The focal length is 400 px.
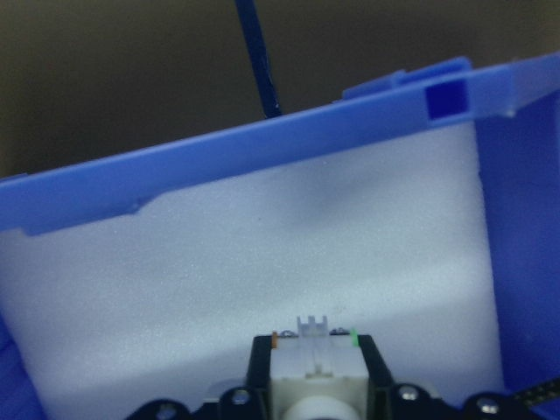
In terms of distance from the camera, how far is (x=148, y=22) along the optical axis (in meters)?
0.221

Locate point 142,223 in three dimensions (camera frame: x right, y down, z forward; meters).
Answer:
(-0.085, 0.008, 0.243)

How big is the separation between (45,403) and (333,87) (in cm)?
27.4

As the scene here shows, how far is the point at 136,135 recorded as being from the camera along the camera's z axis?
0.233 metres

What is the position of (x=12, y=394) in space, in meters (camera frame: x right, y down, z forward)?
(-0.165, 0.113, 0.245)

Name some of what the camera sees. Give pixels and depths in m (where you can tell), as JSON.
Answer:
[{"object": "blue bin", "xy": [220, 171]}, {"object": "button", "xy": [317, 381], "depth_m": 0.124}]

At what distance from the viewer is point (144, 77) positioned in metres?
0.227

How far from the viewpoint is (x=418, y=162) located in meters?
0.239

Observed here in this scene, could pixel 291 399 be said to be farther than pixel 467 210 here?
No

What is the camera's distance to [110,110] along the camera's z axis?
0.755 feet

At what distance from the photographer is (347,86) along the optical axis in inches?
9.15

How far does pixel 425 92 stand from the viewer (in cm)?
10.1

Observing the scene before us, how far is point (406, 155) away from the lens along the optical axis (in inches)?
9.37

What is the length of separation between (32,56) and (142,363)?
194 mm

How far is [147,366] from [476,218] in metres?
0.227

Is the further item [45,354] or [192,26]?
[45,354]

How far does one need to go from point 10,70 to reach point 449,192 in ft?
0.856

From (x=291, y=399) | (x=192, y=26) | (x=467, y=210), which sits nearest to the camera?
(x=291, y=399)
